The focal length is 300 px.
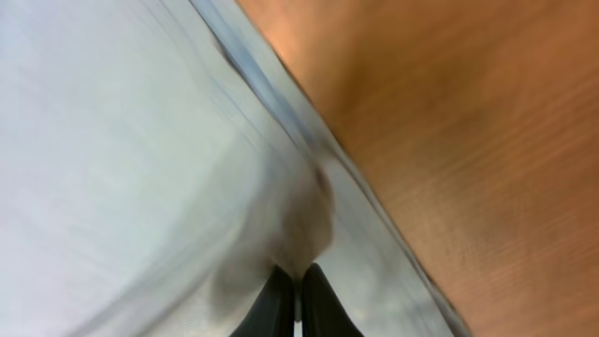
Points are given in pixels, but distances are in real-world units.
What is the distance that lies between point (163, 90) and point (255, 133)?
0.136 feet

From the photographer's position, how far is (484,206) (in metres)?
0.131

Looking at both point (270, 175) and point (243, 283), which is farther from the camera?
point (243, 283)

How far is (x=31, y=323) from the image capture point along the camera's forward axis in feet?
0.599

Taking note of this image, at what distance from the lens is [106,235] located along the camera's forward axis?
15.2 cm

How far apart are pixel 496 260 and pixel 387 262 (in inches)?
1.97

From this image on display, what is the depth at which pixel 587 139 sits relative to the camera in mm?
117

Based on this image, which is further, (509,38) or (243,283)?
(243,283)

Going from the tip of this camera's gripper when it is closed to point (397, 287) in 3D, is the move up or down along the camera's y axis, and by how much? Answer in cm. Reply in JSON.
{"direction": "down", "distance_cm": 2.4}

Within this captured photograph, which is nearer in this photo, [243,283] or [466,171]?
[466,171]

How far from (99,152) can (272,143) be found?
8.0 cm

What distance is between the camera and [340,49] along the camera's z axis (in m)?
0.115

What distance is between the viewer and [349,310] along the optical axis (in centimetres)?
15.5

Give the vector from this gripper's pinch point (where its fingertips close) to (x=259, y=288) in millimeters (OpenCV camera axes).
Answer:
(-19, 28, 61)

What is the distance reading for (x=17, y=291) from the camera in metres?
0.173

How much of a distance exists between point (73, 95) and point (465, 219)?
0.179m

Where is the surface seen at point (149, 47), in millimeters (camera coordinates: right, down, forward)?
(-58, -48, 119)

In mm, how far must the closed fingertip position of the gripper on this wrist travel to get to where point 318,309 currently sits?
33

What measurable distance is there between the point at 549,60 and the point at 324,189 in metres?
0.097

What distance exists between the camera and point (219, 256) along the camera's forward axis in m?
0.150

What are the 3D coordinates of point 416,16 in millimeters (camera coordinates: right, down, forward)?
(43, -55, 109)

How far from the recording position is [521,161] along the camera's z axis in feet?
0.403

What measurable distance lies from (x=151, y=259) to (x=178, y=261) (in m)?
0.014

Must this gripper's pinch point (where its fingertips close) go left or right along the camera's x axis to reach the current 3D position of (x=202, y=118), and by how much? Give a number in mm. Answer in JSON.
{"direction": "left", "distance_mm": 39}

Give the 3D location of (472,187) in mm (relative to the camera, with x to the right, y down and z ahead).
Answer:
(75, 9, 129)
